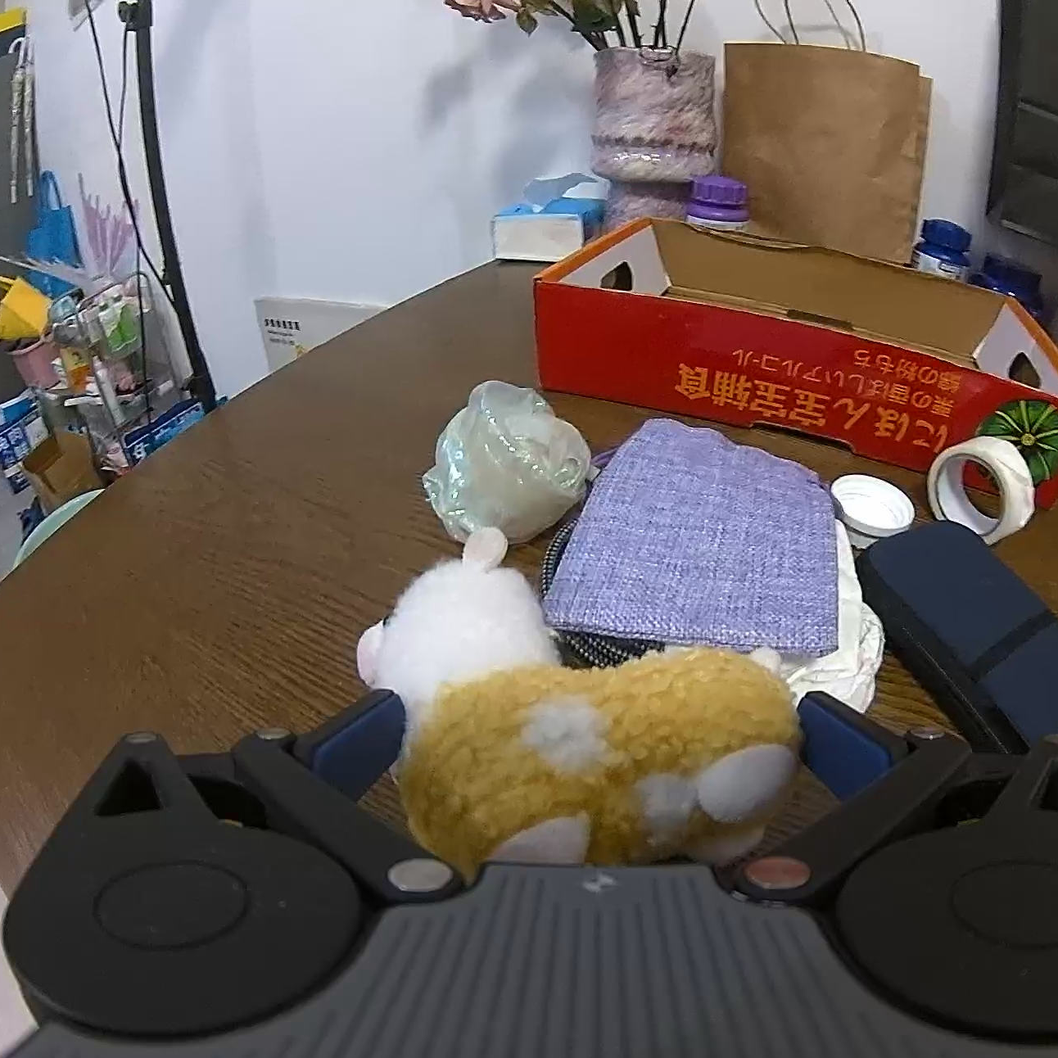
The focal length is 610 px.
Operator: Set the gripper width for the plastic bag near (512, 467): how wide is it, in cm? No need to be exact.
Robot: 6 centimetres
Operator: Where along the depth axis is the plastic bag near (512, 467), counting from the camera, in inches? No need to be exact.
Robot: 9 inches
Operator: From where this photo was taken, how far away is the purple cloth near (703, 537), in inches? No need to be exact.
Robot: 9 inches
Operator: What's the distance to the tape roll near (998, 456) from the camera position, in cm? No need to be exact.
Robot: 24 centimetres
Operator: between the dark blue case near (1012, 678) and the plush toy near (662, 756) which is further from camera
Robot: The dark blue case
